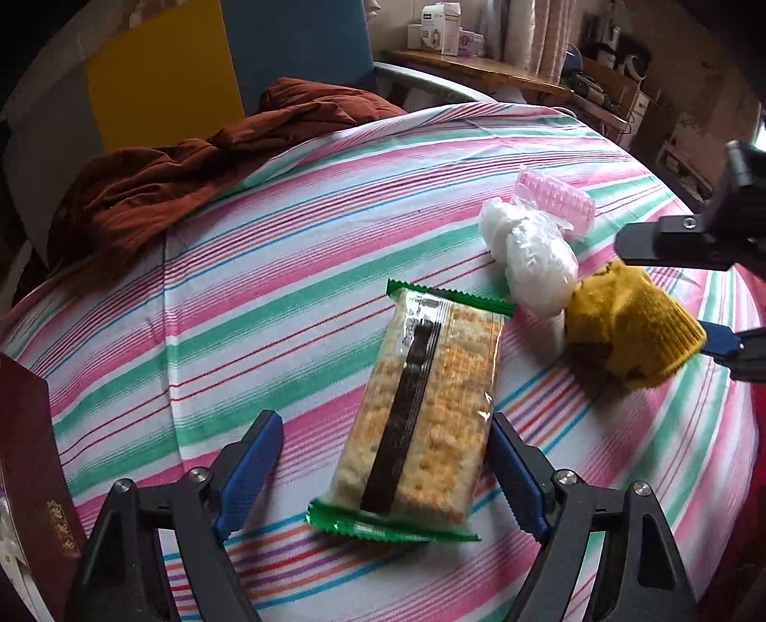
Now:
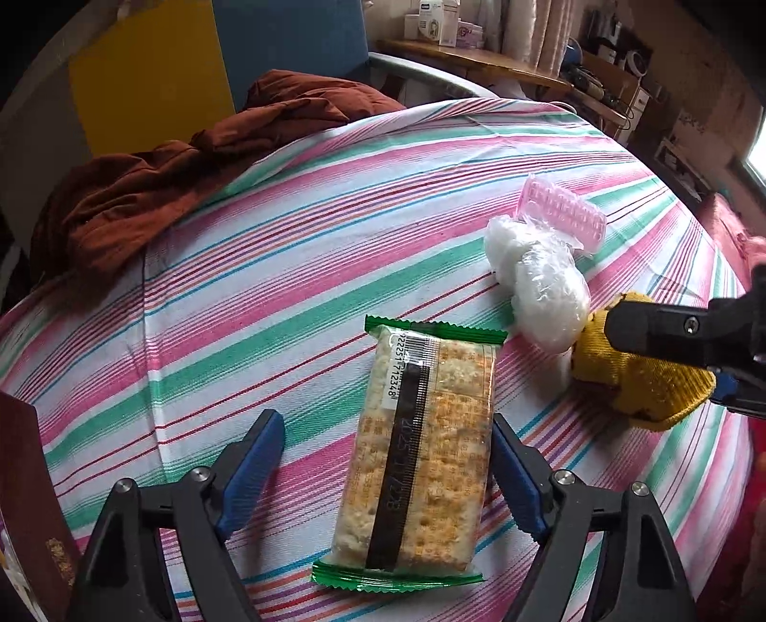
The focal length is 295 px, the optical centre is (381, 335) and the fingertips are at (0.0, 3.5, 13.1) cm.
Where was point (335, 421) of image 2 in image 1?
[342, 376]
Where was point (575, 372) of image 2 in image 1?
[568, 336]
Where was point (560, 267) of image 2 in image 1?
[548, 238]
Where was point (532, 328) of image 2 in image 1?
[523, 295]
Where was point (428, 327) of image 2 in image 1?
[441, 293]
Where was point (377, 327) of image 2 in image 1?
[397, 290]
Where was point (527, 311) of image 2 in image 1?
[518, 278]
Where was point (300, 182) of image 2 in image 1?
[312, 176]
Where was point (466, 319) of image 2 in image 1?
[466, 290]
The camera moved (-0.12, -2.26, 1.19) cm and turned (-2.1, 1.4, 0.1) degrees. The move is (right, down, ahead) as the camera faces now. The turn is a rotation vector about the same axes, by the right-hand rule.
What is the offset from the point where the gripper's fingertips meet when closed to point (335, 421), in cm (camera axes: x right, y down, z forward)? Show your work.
Same point in image 1: (342, 376)
Lens distortion: small
Without the rotation = (342, 376) rotated by (2.1, -1.4, -0.1) degrees = (335, 365)
Parallax in y = 365 − 421 = -56 px
Pixels from centre = 365 − 335 = 30 px
Depth = (focal length × move down − pixels from centre × move ahead) / parallax = (295 × (-2.26) − 30 × 1.19) / (-56) = (-666.7 − 35.7) / (-56) = -702.4 / (-56) = 12.5 cm
Right of the camera = (x − centre x) × depth / focal length = (335 − 381) × 12.5 / 295 = -1.9 cm
Down from the camera = (y − centre y) × depth / focal length = (421 − 335) × 12.5 / 295 = 3.6 cm
From the fingertips = (right, down, depth) − fingertips = (-1.9, 3.6, 12.5) − (0.0, 3.5, 13.1) = (-1.9, 0.1, -0.6) cm
Between the fingers? maybe
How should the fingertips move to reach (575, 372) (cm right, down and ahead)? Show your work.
Same point in image 1: (568, 336)
Lens distortion: too large to triangulate
Estimated depth ≈ 12.1 cm
Right of the camera ≈ 9.5 cm
Down from the camera ≈ 1.8 cm
From the fingertips = (right, down, depth) − fingertips = (9.5, 1.8, 12.1) − (0.0, 3.5, 13.1) = (9.5, -1.7, -1.0) cm
Between the fingers? no
